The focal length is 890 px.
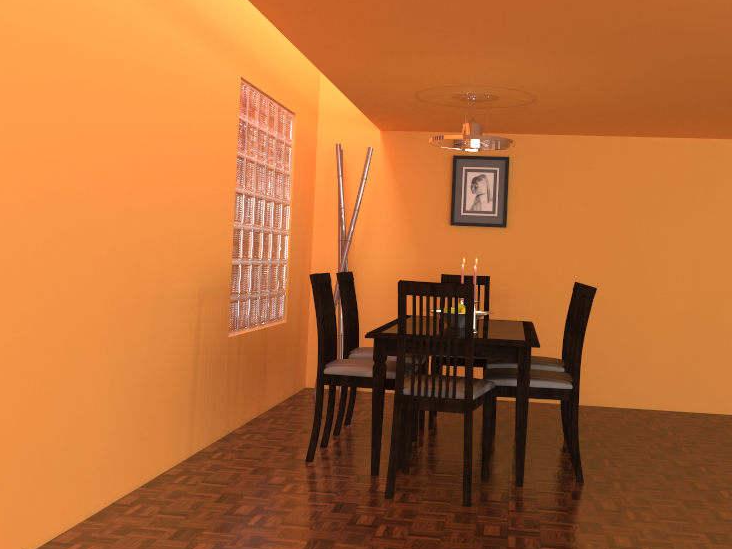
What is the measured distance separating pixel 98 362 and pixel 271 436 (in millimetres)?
1515

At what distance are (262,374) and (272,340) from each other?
241mm

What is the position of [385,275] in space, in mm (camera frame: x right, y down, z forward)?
(128, 5, 5815)

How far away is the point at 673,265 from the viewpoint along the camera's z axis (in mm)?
5511

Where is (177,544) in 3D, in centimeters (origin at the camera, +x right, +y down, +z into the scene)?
(-56, 80, 270)

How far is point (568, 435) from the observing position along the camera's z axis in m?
3.91

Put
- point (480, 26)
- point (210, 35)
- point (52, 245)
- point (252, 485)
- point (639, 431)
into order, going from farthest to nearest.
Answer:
1. point (639, 431)
2. point (210, 35)
3. point (252, 485)
4. point (480, 26)
5. point (52, 245)

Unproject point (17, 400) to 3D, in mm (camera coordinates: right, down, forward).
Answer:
(-951, 343, 2475)

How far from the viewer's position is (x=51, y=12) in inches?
99.1

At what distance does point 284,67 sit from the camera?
498 cm

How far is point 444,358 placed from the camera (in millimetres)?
4672

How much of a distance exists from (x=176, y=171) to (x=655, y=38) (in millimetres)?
1880

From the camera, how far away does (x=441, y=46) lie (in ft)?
11.2

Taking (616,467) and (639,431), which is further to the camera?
(639,431)

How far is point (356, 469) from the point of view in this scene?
3712mm

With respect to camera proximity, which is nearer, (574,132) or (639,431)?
(639,431)

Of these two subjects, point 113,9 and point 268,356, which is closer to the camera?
point 113,9

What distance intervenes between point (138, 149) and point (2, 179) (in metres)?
0.84

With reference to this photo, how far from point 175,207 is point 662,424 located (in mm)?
3087

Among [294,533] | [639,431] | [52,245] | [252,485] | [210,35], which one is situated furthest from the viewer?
[639,431]

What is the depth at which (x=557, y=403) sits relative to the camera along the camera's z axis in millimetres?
5640

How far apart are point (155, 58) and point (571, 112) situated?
2.43 m

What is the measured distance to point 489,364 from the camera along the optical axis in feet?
13.9
